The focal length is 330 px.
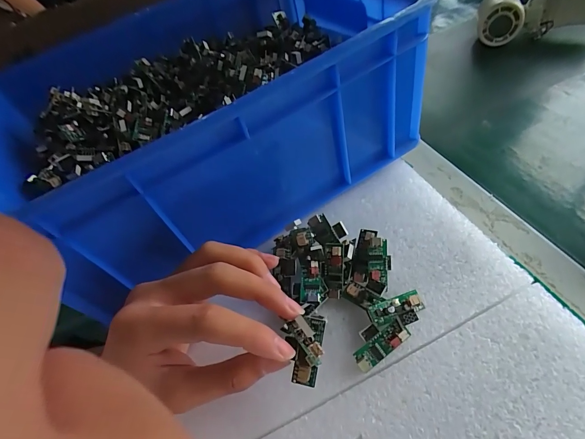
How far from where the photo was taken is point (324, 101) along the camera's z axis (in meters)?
0.233

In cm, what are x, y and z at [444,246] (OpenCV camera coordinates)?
(11.7, 2.0, 24.7)

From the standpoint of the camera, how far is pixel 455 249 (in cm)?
24.2

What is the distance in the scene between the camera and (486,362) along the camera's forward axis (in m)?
0.191

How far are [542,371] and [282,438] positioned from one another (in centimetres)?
15.7

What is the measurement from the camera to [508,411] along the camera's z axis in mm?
174

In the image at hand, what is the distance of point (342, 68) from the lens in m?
0.219

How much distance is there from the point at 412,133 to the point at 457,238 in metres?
0.124

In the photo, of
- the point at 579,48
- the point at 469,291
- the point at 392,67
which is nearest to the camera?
the point at 469,291

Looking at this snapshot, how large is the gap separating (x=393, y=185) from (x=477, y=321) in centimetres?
13.6

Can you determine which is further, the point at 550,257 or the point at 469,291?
the point at 550,257

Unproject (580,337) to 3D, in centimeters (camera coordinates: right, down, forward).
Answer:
(17.3, 7.1, 18.7)

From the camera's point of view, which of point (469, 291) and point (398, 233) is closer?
point (469, 291)

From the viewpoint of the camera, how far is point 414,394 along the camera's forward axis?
7.45 inches

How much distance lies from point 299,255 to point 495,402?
6.03 inches

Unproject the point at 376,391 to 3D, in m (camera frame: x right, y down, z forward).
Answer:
(0.052, 0.105, 0.195)

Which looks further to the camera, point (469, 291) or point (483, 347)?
point (469, 291)

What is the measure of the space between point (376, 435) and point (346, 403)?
0.023 m

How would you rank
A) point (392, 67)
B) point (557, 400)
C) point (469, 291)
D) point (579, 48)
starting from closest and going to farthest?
point (557, 400), point (469, 291), point (392, 67), point (579, 48)

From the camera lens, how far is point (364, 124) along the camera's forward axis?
294 millimetres

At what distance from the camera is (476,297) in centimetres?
21.6

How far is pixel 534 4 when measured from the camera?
43.9 centimetres

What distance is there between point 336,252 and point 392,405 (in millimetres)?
103
